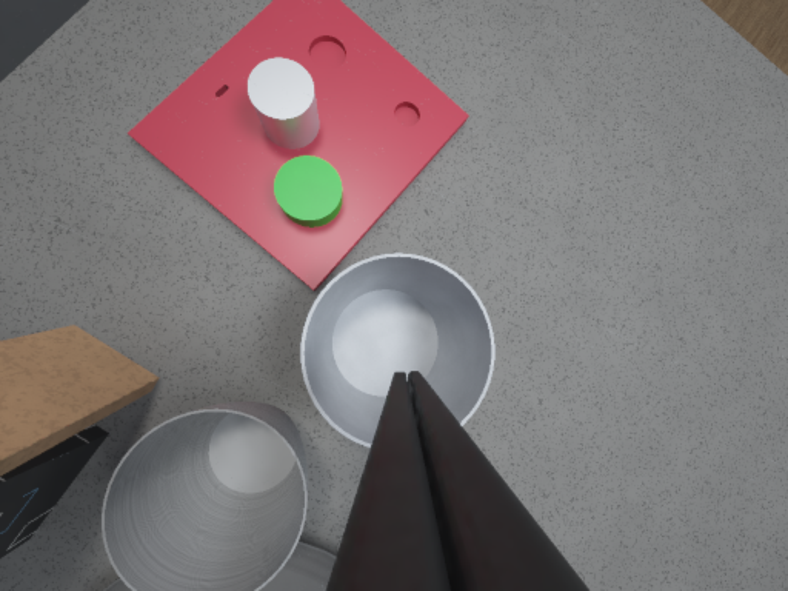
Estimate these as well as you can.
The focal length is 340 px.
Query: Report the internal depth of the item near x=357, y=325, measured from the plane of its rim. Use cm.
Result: 8.1 centimeters
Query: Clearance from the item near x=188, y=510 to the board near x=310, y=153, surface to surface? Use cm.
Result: 8.8 centimeters
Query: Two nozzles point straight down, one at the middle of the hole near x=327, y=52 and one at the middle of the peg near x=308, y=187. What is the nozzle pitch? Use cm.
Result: 12.4 centimeters
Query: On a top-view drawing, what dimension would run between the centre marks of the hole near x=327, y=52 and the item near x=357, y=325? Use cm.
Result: 24.4 centimeters
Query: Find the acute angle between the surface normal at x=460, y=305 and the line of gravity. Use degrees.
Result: 84°
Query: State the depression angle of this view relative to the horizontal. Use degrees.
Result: 81°
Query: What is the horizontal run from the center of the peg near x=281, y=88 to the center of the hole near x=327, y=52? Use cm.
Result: 6.9 centimeters
